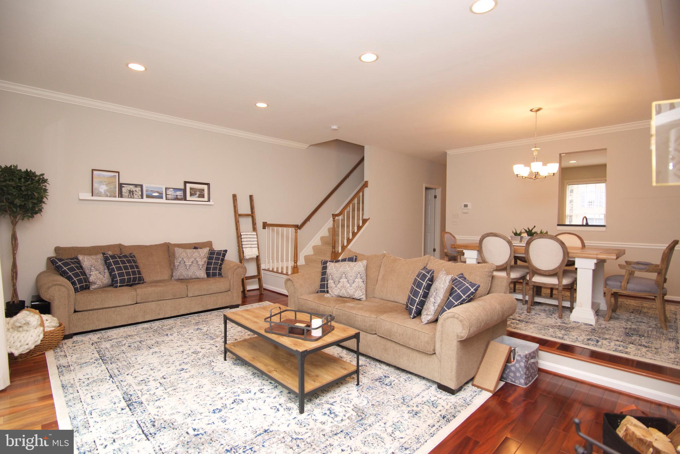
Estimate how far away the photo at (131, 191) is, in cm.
470.2
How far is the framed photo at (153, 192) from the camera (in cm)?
489.9
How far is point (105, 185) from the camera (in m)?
4.484
